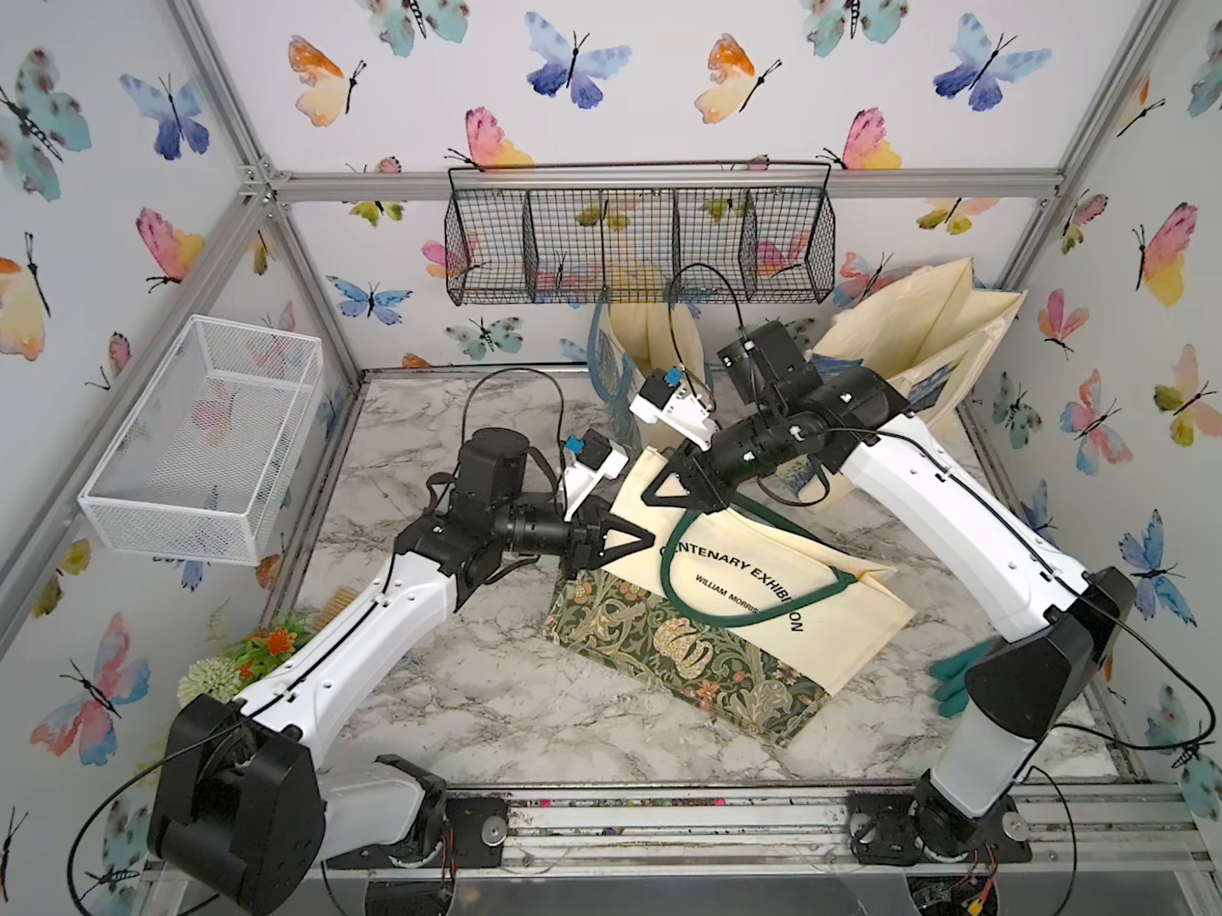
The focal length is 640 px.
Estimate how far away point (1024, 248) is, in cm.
103.5
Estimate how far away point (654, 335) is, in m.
1.182
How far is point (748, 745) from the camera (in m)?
0.821
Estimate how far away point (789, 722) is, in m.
0.773
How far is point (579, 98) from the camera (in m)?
0.891
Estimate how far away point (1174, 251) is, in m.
0.782
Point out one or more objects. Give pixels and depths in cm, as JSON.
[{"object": "cream bag starry night print", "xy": [936, 317], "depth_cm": 107.2}]
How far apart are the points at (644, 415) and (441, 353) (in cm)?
72.8
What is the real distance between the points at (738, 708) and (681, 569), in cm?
19.3
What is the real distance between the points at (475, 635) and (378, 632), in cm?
43.8
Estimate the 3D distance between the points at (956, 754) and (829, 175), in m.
0.749
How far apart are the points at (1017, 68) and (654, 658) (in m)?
0.902
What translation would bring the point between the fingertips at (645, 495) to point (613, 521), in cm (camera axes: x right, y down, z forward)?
-3.5, 2.4, -3.4
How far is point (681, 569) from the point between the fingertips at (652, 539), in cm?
5.4
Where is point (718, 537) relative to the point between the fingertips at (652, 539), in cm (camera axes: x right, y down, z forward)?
7.0, -0.7, -2.7
